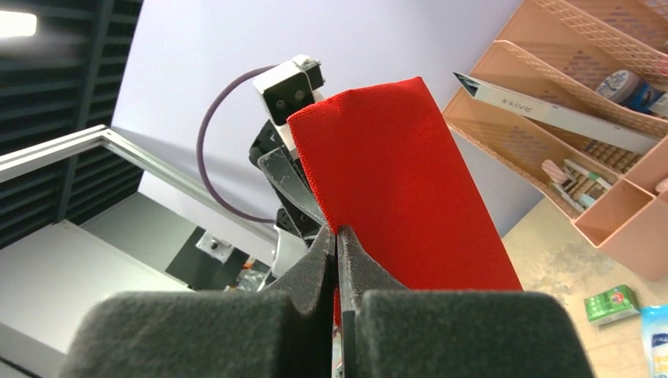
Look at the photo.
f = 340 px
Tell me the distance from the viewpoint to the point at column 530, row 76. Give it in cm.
62.6
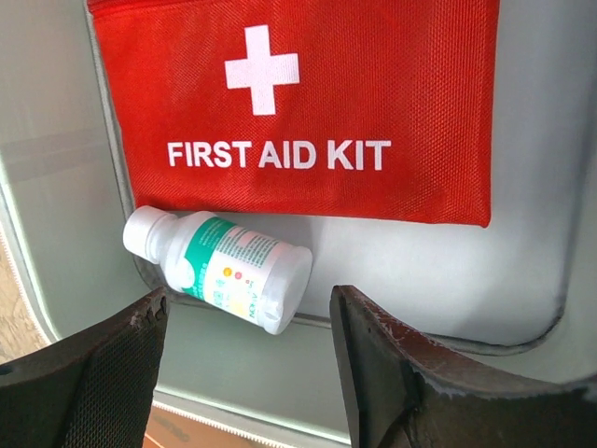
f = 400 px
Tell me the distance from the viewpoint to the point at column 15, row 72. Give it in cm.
17.6
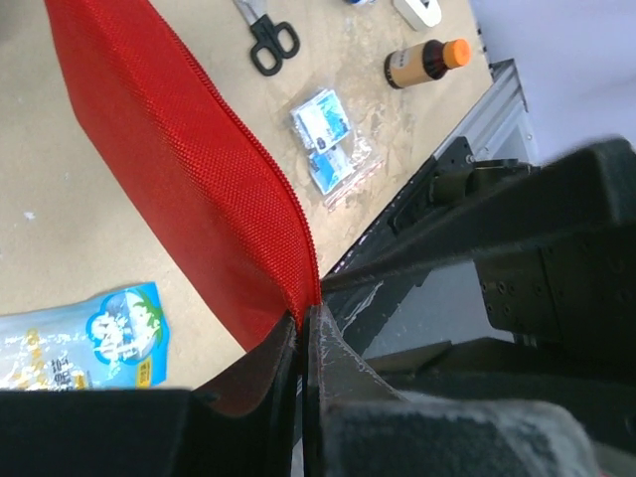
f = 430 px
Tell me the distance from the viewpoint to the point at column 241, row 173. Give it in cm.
13.7
